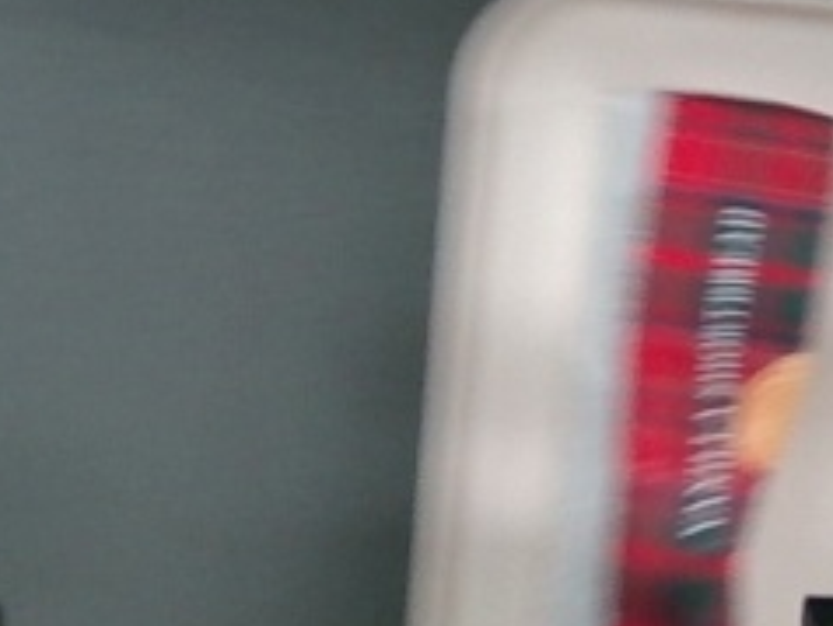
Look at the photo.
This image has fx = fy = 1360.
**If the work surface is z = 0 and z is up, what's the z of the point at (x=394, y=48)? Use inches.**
0 inches

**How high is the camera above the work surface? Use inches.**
15 inches

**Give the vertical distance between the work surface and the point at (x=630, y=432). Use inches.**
4 inches

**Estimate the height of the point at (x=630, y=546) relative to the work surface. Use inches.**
4 inches

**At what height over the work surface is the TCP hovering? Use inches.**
8 inches

